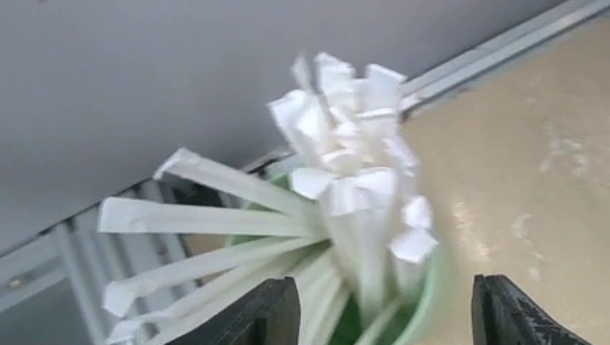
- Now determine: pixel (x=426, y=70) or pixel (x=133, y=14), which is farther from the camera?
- pixel (x=426, y=70)
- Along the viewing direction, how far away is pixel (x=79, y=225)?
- approx. 51.4 cm
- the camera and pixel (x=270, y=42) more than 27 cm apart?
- yes
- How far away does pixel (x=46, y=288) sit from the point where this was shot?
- approx. 51.2 cm
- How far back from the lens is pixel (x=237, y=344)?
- approx. 10.1 cm
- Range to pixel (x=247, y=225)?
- approx. 30.1 cm
